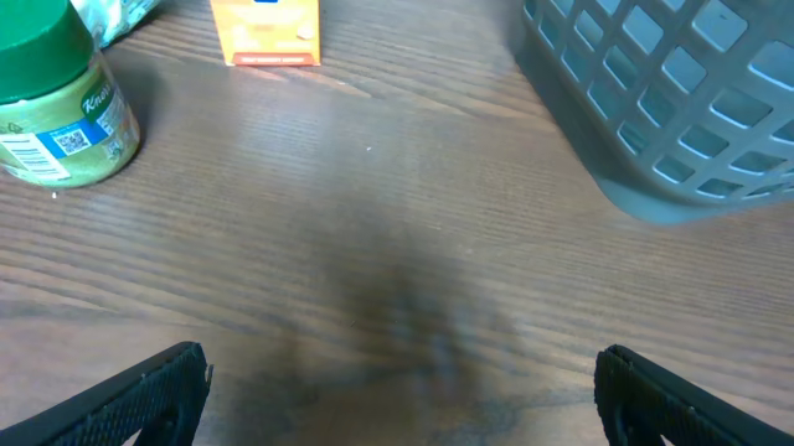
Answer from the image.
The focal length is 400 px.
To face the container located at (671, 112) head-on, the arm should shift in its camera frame up.
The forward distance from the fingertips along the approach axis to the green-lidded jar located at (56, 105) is 11.4 cm.
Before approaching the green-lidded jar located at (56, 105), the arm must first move 15.5 cm to the left and 4.1 cm up.
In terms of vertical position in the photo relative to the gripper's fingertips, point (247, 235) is further up.
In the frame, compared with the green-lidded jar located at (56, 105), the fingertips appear lower.
